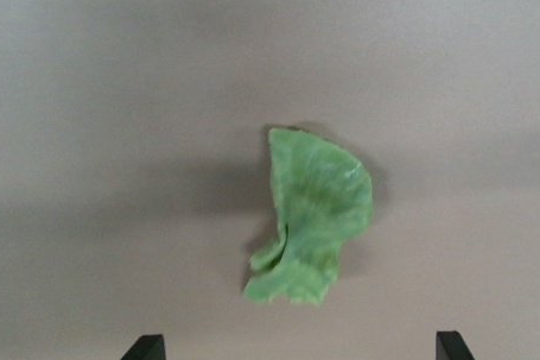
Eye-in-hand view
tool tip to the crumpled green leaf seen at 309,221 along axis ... 130 millimeters
